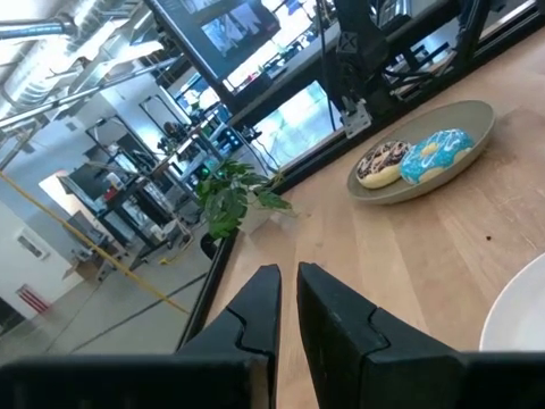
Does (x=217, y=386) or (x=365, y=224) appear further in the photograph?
(x=365, y=224)

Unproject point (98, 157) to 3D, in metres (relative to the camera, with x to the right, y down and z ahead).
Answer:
(-1.976, -0.533, 4.039)

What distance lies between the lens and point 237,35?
1149 mm

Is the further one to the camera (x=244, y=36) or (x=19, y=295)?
(x=19, y=295)

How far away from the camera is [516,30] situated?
0.572 metres

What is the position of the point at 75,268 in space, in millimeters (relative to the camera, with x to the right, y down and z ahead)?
(-2381, 774, 4271)

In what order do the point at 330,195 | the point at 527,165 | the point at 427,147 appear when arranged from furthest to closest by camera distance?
the point at 330,195 → the point at 427,147 → the point at 527,165

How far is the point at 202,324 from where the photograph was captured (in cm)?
51.3

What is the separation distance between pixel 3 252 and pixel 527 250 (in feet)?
16.246

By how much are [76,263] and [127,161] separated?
142.8 cm

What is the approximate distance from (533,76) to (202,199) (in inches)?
19.86

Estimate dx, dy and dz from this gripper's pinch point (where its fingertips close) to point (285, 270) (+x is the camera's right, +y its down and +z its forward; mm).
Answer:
(13, 67, 372)

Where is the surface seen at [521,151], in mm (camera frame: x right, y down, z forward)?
(241, -51, 370)

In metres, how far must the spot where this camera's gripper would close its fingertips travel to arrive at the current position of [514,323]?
0.201

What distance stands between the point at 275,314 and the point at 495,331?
218mm

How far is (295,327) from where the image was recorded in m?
0.381

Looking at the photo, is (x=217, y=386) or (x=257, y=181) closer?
(x=217, y=386)

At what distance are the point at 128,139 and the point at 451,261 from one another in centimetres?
429.1

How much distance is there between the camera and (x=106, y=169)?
12.632 feet

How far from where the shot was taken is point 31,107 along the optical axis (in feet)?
12.056

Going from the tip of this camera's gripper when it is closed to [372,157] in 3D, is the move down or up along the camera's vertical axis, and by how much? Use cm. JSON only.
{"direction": "up", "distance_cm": 8.6}

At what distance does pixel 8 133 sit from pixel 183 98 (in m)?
1.873

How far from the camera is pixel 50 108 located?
3.781 m

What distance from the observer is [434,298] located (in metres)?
0.299

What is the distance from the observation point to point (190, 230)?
3.736 m

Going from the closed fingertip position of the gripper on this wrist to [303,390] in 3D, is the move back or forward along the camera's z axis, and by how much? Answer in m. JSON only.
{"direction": "forward", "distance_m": 0.200}

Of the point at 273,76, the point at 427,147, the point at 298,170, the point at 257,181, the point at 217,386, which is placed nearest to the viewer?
the point at 217,386
